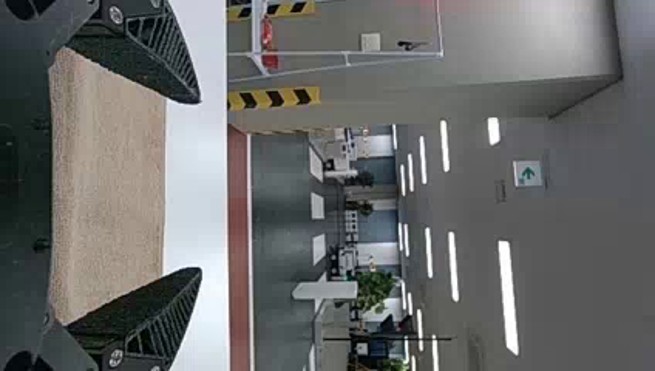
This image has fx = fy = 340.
Depth to the point at (184, 110), please. Round it. 0.5 m
Depth to the point at (536, 198), please. Round it. 3.1 m
Depth to the point at (320, 294), please. Round it. 4.7 m
